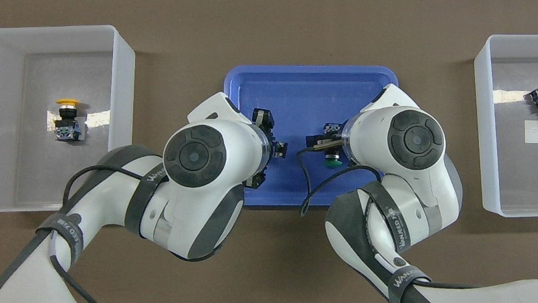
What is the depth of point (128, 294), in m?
0.825
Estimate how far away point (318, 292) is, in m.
0.844
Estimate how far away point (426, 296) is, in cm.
45.8
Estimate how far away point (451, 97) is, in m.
0.893
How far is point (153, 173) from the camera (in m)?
0.545
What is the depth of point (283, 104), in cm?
88.6
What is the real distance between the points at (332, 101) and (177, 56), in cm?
32.5
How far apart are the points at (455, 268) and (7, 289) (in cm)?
70.5
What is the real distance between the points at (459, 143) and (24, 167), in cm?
84.9
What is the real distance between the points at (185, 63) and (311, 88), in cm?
25.9
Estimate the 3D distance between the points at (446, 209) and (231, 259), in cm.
46.2
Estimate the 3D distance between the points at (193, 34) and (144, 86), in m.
0.143
